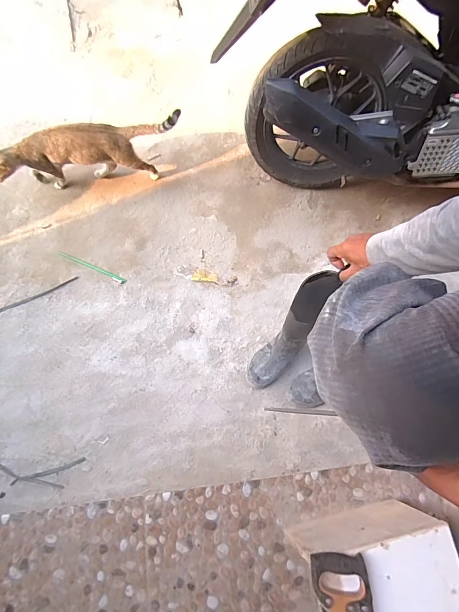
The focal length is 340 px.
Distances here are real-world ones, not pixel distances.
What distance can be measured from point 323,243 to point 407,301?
1.03 meters

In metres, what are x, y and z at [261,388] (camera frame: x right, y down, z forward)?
(0.096, 0.250, 1.034)

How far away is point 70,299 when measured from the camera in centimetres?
113.5

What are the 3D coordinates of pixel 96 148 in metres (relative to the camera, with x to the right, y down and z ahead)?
(-0.423, -0.501, 1.044)

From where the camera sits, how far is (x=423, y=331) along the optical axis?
0.26 meters

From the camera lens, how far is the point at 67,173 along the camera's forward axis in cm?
123.3

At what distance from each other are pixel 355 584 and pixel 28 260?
1.30 meters

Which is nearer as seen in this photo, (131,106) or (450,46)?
(450,46)

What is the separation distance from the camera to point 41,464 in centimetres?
91.7

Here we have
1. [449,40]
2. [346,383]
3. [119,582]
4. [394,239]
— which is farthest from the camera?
[449,40]

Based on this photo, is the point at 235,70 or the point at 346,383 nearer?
the point at 346,383

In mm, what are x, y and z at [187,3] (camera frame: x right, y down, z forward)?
(-200, -1438, 1566)

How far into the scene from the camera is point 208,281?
118.8 cm

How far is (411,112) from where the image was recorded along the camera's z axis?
39.19 inches

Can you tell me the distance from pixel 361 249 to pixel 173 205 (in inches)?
34.01

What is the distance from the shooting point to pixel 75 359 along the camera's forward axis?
1.05 meters

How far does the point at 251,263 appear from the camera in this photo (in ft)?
4.02

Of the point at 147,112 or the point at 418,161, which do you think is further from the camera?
the point at 147,112

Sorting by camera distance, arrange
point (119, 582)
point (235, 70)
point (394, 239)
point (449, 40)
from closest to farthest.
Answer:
point (394, 239), point (119, 582), point (449, 40), point (235, 70)

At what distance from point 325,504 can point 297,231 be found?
910 millimetres

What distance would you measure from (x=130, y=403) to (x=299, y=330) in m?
0.54

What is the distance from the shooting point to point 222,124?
154.7 centimetres

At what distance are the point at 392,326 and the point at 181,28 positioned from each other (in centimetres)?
183.0
